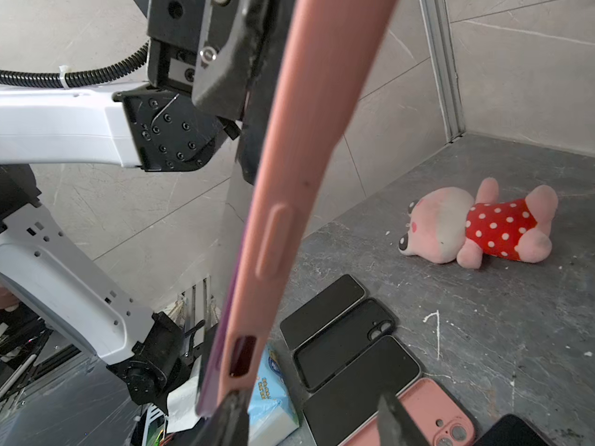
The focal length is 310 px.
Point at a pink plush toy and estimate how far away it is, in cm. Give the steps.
Position in the image: (459, 227)
Edge pixels: (472, 268), (484, 180)
Size in pixels = √((484 - 472)² + (268 - 180)²) = 89 px
Real size ≈ 12.6 cm
Distance from the camera = focal length × real size / size in pixels = 310 × 12.6 / 89 = 43.9 cm
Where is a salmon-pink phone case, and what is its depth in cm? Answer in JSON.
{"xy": [437, 415], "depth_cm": 32.8}
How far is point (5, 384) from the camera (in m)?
0.785
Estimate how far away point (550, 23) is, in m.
0.510
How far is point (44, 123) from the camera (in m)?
0.241
